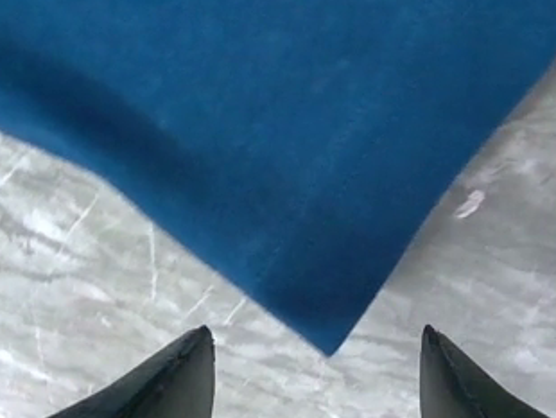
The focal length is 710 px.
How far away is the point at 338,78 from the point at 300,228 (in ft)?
0.138

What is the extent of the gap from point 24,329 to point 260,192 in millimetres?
119

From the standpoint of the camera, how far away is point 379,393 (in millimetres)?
209

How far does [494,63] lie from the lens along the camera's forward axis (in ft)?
0.447

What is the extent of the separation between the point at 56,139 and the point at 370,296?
0.087m

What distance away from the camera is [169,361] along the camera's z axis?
12.4 cm

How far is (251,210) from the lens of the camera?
17.6 cm

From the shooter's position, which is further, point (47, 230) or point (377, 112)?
point (47, 230)

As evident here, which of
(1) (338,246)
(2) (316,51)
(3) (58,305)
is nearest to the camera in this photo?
(2) (316,51)

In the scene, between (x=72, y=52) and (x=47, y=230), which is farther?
(x=47, y=230)

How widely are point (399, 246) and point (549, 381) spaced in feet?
0.198

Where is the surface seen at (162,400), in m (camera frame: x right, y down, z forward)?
(-0.017, 0.029, 0.107)

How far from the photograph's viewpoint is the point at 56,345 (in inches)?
9.71

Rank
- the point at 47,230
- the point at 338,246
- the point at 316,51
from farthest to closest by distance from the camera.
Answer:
the point at 47,230 → the point at 338,246 → the point at 316,51

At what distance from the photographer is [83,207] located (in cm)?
20.0

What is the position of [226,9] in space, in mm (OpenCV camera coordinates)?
(-10, -40, 147)

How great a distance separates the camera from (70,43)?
16.4 cm

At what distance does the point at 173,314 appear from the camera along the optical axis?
216 millimetres

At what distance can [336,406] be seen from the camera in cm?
22.0

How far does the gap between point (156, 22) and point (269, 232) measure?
0.184ft

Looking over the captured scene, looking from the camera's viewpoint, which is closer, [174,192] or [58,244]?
[174,192]

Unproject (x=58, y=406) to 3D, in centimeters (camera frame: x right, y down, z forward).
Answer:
(-8.4, 7.6, 27.3)
